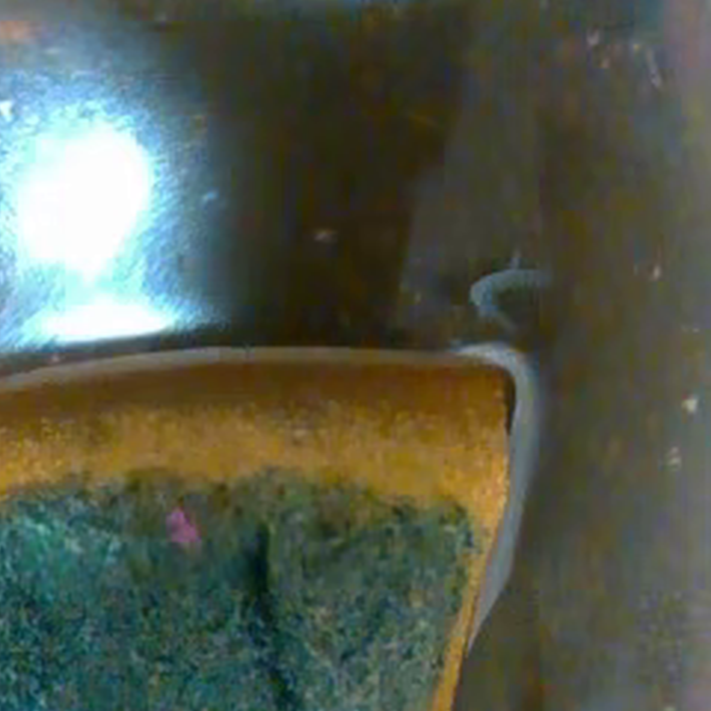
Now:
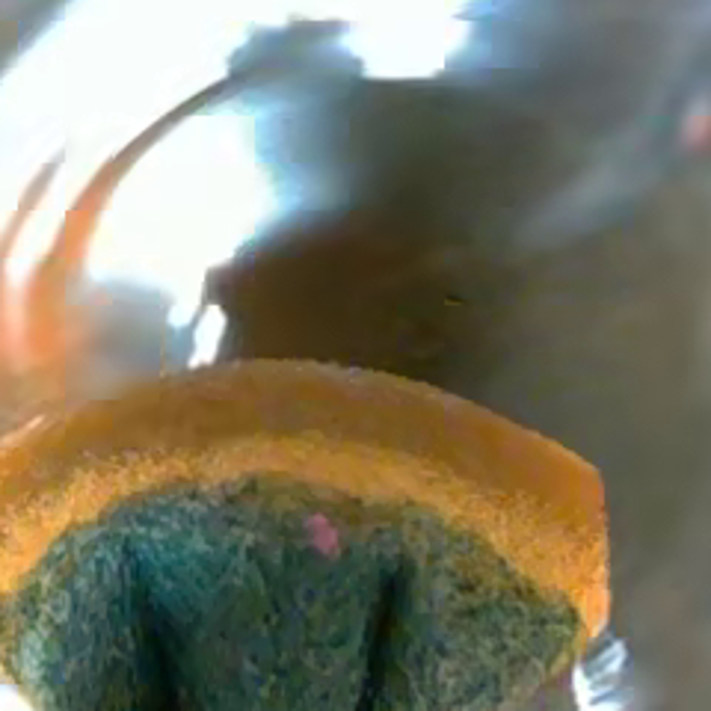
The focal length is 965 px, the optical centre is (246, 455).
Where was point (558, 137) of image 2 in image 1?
out of view
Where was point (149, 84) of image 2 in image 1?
out of view
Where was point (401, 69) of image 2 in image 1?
out of view
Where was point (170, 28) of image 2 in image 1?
out of view
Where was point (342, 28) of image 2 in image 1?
out of view
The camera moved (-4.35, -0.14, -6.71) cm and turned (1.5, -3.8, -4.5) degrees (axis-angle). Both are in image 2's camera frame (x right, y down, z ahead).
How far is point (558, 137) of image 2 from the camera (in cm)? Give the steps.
Match in image 1: out of view, so can't triangulate
Estimated depth ≈ 13.7 cm
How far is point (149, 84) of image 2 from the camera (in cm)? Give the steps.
Match in image 1: out of view, so can't triangulate
Estimated depth ≈ 14.0 cm
